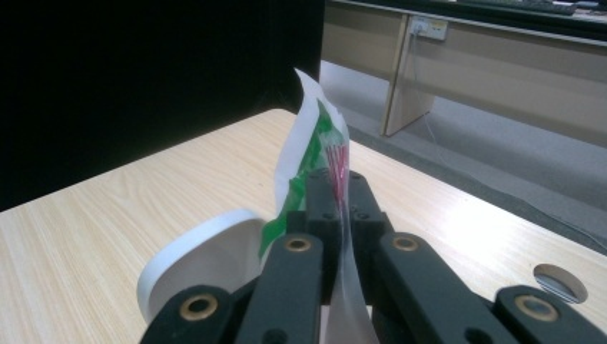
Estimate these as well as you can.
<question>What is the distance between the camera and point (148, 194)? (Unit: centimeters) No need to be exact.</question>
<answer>44 cm</answer>
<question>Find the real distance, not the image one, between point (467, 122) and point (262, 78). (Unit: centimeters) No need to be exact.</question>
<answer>161 cm</answer>
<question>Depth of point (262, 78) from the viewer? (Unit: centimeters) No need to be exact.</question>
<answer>142 cm</answer>
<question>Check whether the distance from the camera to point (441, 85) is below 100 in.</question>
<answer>yes</answer>
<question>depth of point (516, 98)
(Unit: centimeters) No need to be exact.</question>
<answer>144 cm</answer>
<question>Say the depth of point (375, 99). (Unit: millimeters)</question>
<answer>2491 mm</answer>
